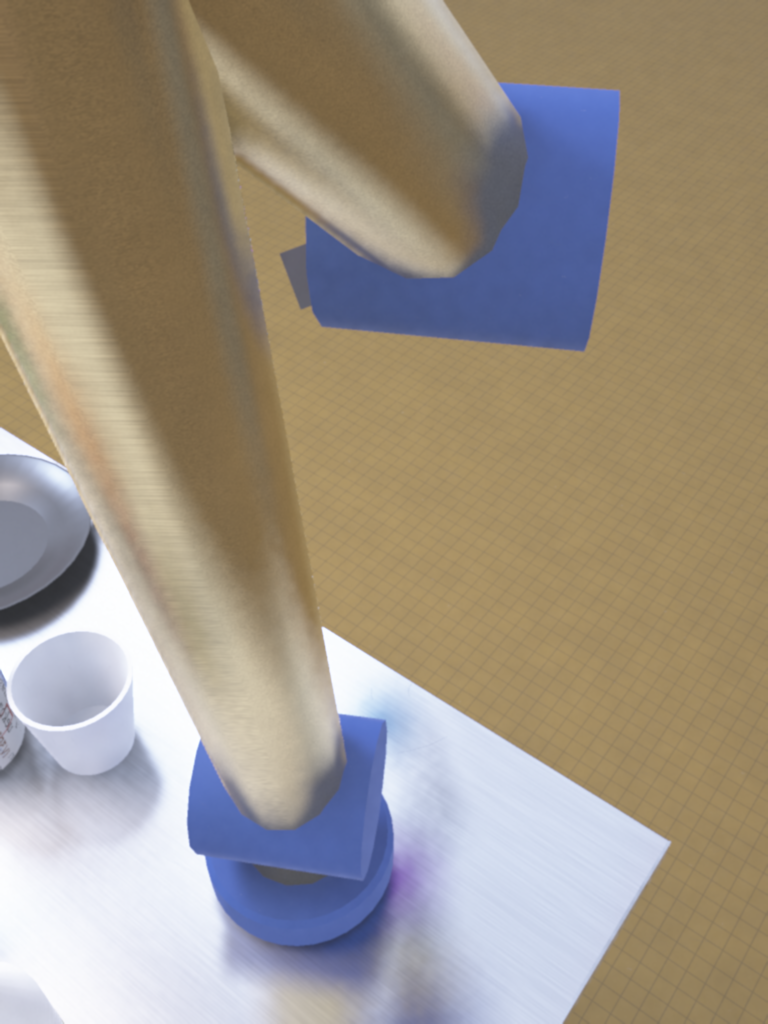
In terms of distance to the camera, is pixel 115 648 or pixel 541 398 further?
pixel 541 398

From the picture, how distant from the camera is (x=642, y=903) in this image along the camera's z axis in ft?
5.10

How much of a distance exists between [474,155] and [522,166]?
0.04 metres

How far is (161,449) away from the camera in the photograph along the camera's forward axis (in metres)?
0.30

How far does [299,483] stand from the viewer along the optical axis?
217.0 cm

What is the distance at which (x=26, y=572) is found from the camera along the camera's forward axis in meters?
0.91

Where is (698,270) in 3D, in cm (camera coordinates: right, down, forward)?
(81.1, -62.3, 269.9)

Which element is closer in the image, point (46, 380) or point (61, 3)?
point (61, 3)

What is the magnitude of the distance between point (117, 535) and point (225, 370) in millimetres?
88

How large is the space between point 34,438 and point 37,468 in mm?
1368

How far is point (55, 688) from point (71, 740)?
0.07 m

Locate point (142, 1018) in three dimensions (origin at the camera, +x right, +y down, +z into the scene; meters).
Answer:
(-0.152, 0.320, 0.661)

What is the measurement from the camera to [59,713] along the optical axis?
0.80 m

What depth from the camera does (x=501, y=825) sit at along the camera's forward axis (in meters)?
0.75

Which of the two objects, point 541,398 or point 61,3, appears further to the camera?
point 541,398

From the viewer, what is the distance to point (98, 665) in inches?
31.09

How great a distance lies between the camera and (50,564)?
2.977 feet
